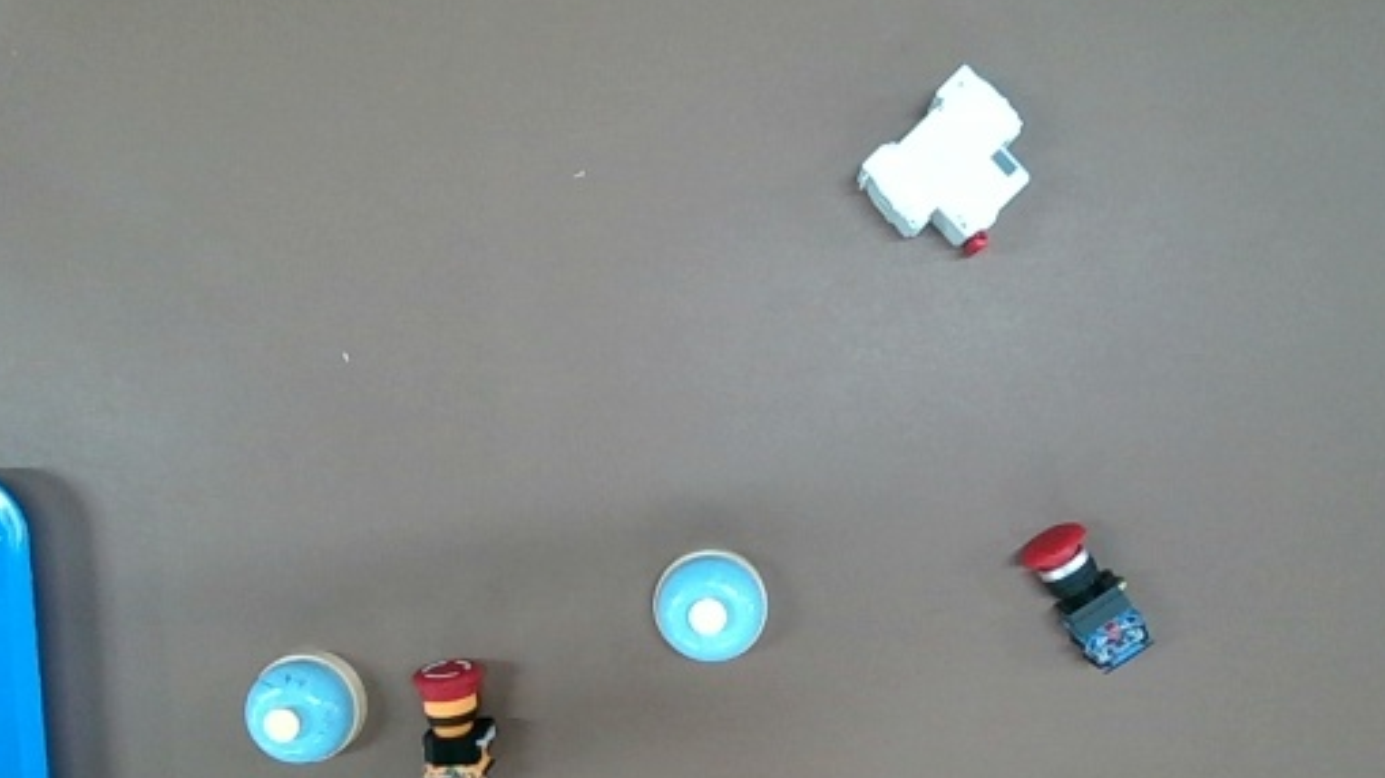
what move in the camera's directions, left/right, up/down and forward/back, gets the white breaker at x=950, y=161 to where the red-capped emergency button at x=1084, y=602 is? Measure in centimeters. Round it.
Answer:
right: 8 cm, down: 23 cm, forward: 4 cm
Would a finger opening of 10 cm be wide enough for the white breaker?
Answer:
yes
